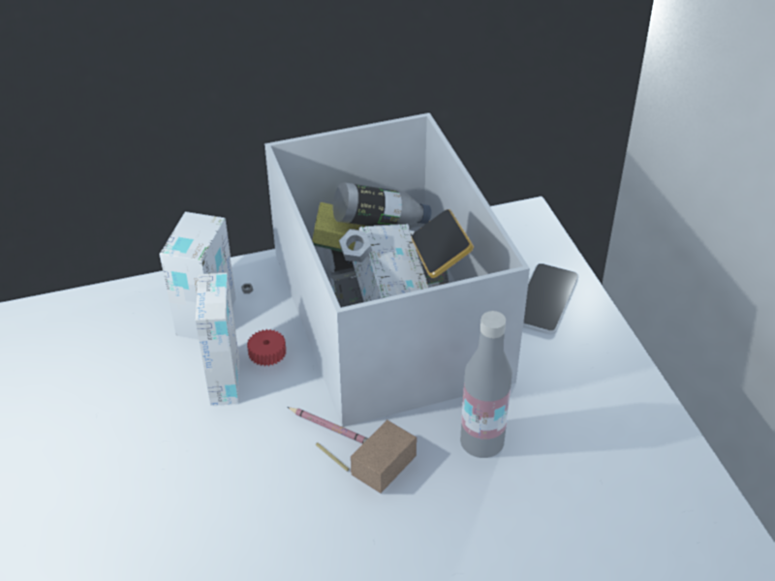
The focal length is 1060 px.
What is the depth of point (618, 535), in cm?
132.8
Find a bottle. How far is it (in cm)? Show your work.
Pixel: (377, 206)
Edge pixels: (379, 225), (384, 189)
Size in the image = √((384 − 379)² + (225 − 189)²) = 36 px
True size ≈ 5.3 cm
Distance = focal length × true size / size in the image = 1060 × 5.3 / 36 = 156.1 cm
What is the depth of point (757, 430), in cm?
161.2
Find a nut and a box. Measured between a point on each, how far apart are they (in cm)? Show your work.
Nut: at (359, 253), depth ≈ 146.1 cm
Box: at (218, 338), depth ≈ 139.8 cm
Offset in the image plane ≈ 21.8 cm
Depth offset = 146.1 − 139.8 = 6.3 cm
Total distance = √(offset in the image plane² + depth offset²) = √(21.8² + 6.3²) = 22.7 cm
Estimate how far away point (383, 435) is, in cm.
139.5
